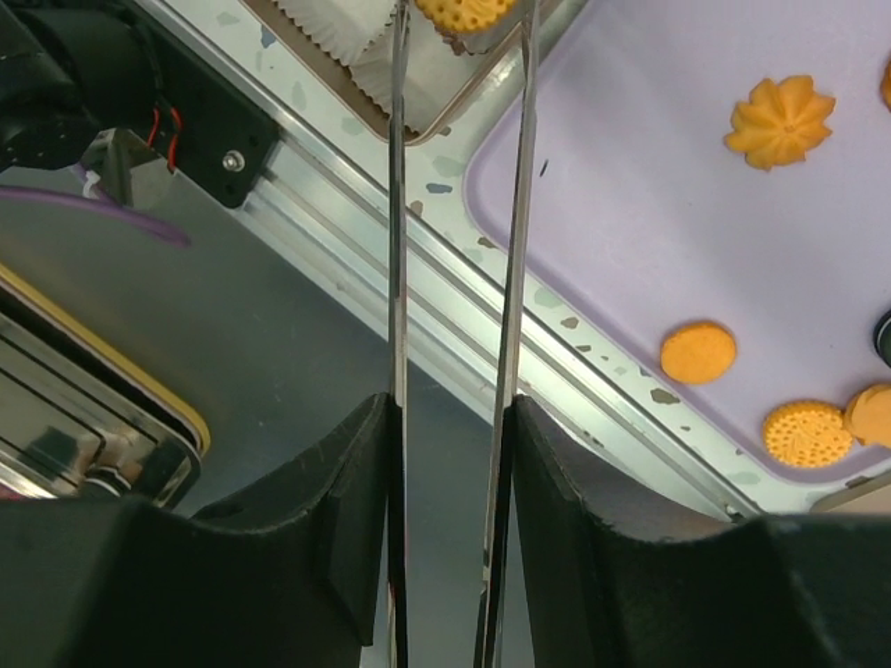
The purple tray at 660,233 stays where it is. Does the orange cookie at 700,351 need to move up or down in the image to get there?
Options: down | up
up
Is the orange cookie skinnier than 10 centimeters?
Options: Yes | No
Yes
